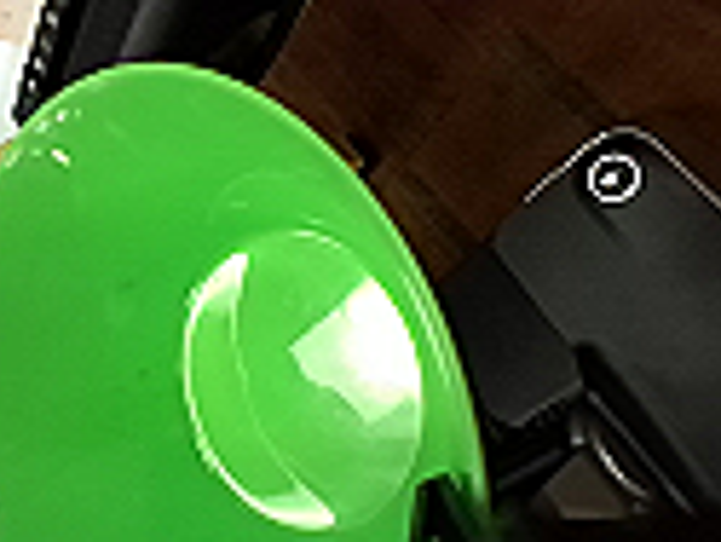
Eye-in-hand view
lens-to-pixel <250, 371> distance (m) = 0.188
pixel <510, 158> vs pixel <279, 325> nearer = pixel <279, 325>
closer one (pixel <170, 291>, pixel <389, 164>) = pixel <170, 291>
